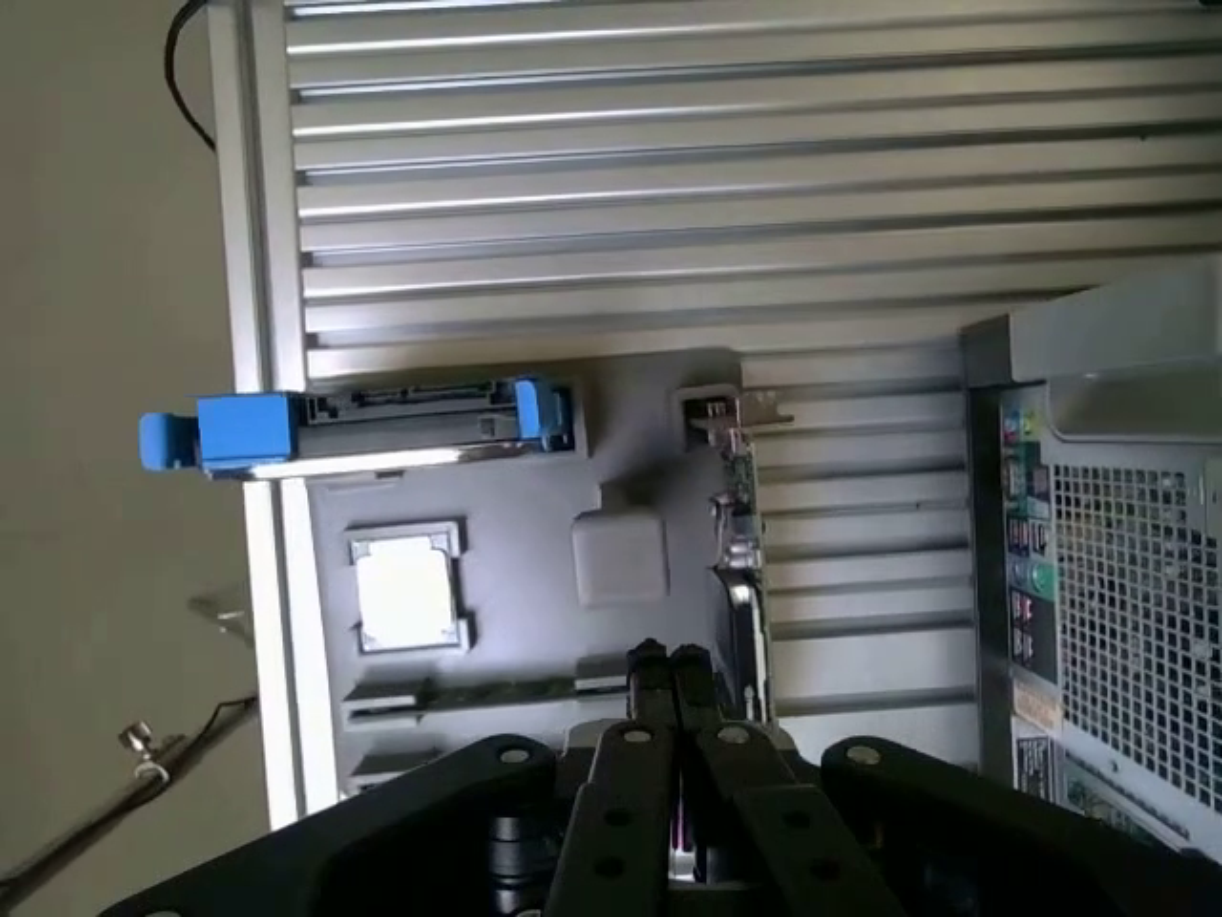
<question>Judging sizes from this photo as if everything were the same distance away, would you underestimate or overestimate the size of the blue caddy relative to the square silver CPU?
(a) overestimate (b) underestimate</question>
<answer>(a)</answer>
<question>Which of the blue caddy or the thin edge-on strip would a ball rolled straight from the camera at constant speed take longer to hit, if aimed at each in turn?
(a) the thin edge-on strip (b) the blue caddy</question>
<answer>(a)</answer>
